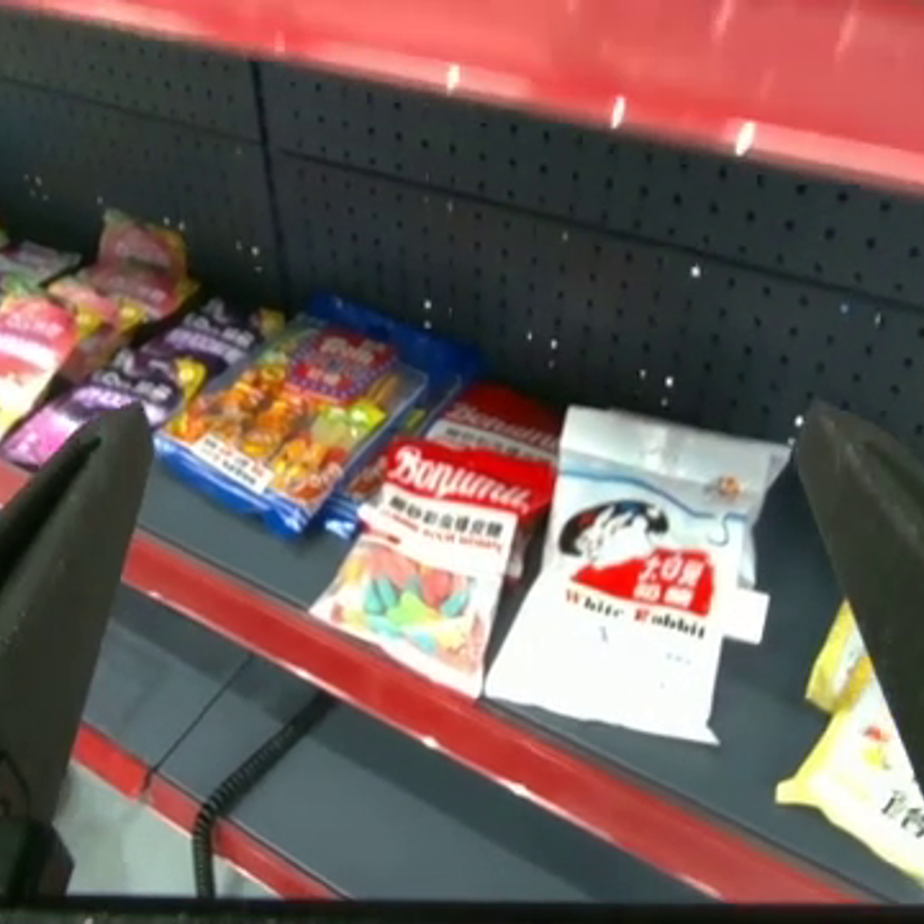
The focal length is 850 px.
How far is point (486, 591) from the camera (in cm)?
56.7
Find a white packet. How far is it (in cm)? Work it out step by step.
Pixel: (640, 601)
Endpoints: (544, 552), (762, 600)
Apparent size = sqrt((762 - 544)**2 + (600 - 552)**2) = 223 px
Actual size ~ 14.3 cm
Distance from the camera = focal length * actual size / apparent size = 850 * 14.3 / 223 = 54.5 cm
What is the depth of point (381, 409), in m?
0.69
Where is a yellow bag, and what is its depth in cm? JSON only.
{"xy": [855, 778], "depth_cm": 47.8}
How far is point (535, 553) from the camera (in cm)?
59.3
